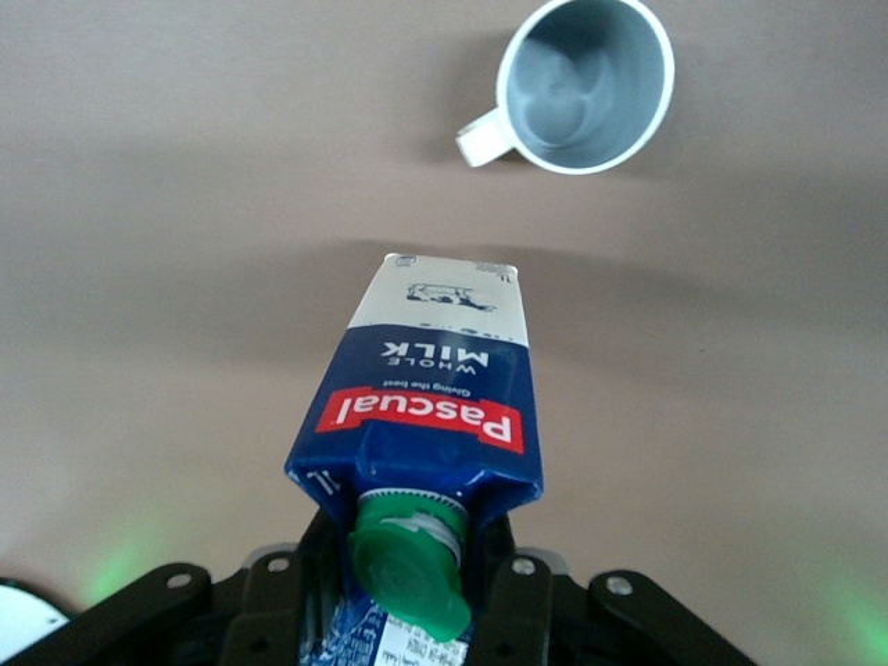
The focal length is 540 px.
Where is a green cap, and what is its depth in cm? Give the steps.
Location: (408, 537)
Opposite edges: (405, 492), (411, 623)
Apparent span = sqrt((411 - 405)**2 + (623 - 492)**2) = 131 px
Actual span ~ 3.3 cm
Depth = focal length * actual span / apparent span = 540 * 3.3 / 131 = 13.6 cm
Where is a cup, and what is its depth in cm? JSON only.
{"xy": [587, 68], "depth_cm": 33.5}
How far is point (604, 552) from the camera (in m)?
0.511
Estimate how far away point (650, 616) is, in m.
0.099
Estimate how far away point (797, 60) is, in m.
0.333
